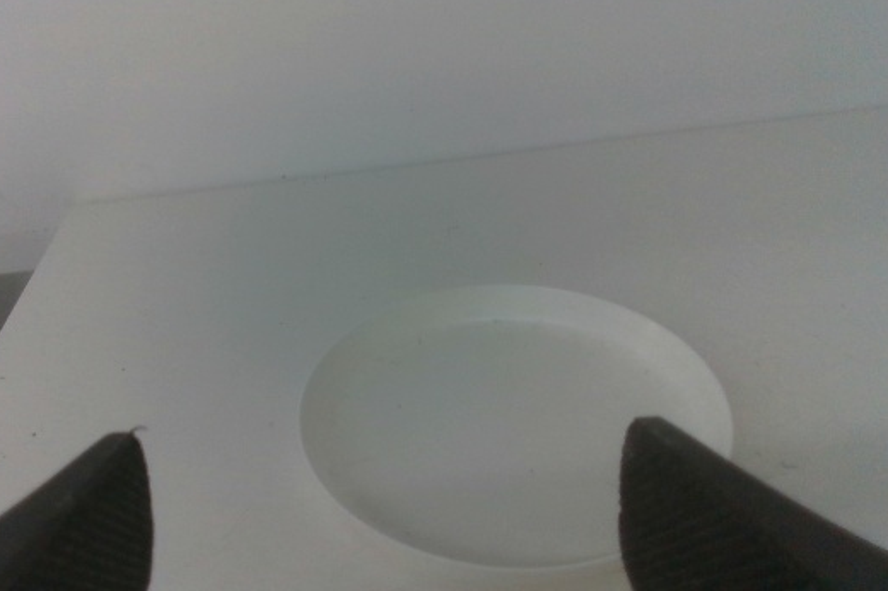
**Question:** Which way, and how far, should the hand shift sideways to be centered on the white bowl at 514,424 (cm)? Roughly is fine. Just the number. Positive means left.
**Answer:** -6

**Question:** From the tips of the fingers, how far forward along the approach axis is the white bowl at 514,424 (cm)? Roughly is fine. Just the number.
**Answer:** 20

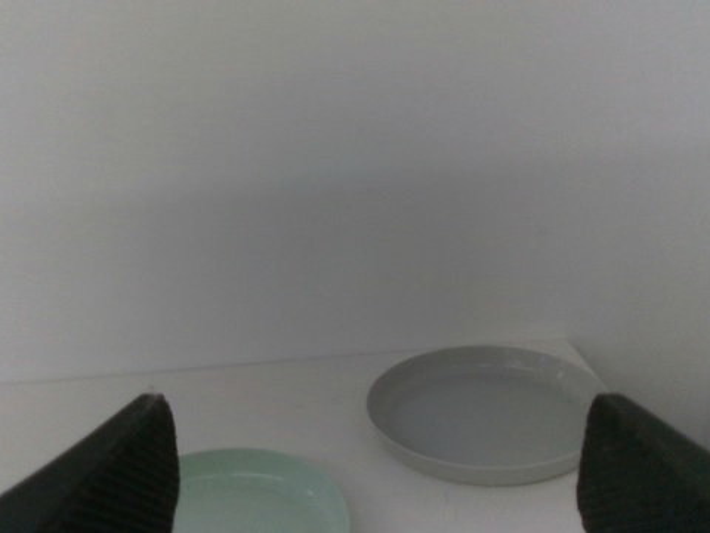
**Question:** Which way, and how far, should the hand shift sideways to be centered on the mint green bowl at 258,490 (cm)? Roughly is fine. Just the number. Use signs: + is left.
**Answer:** +6

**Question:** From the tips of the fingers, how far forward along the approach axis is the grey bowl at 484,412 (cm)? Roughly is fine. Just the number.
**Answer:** 37

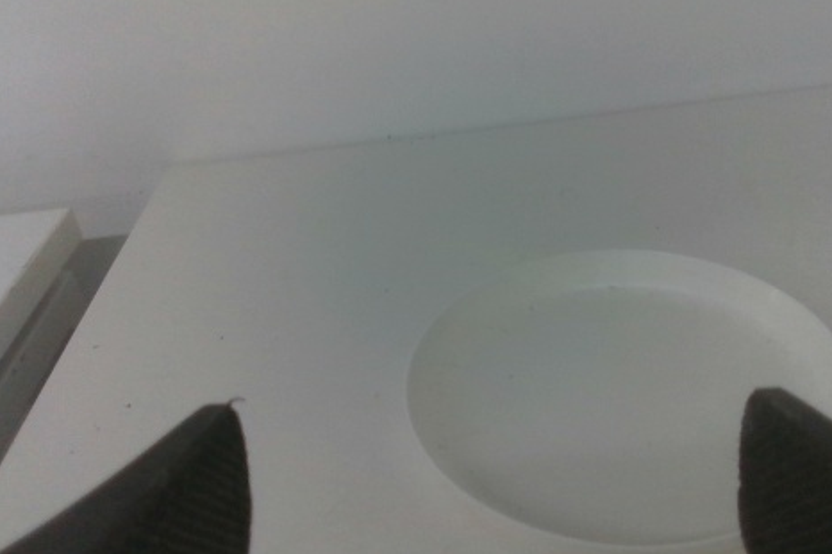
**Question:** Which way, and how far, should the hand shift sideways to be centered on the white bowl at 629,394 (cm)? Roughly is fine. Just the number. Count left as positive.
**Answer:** -7

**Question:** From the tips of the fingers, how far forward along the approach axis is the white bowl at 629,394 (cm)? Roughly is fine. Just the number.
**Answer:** 20

